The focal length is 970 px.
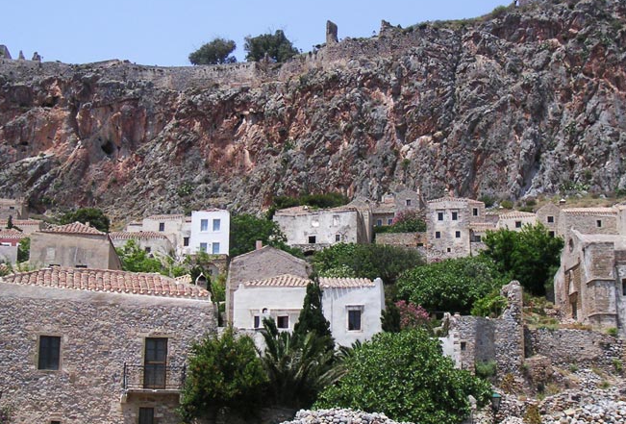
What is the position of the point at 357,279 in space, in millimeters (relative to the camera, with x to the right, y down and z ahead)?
(1784, 2711, 39044)

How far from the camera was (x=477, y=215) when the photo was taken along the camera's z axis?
2626 inches

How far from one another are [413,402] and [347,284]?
9330 millimetres

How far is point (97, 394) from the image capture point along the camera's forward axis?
28.6 metres

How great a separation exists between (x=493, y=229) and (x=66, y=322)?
39640 mm

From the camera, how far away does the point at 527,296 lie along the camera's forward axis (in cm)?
4936

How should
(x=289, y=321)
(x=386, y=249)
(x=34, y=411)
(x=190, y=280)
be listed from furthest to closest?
(x=386, y=249) → (x=190, y=280) → (x=289, y=321) → (x=34, y=411)

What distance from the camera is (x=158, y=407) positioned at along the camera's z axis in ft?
95.3

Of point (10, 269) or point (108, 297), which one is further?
point (10, 269)

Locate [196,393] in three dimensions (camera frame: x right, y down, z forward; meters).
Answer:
(-3.39, 5.30, 28.46)

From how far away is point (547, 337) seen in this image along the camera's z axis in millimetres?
37697

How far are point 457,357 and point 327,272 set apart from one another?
1737cm

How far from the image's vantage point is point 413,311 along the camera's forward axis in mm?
40959

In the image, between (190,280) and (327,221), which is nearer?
(190,280)

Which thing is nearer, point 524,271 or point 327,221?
point 524,271

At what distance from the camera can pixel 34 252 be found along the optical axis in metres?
46.8

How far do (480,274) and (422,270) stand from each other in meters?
2.99

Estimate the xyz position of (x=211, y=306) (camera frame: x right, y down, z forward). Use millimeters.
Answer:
(-3124, 2889, 29865)

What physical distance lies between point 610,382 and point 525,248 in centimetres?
1671

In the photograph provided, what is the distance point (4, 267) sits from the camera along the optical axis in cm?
5528

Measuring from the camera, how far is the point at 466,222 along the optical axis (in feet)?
210

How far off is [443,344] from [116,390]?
12145 mm

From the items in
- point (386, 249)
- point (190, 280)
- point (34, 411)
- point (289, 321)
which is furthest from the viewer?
point (386, 249)
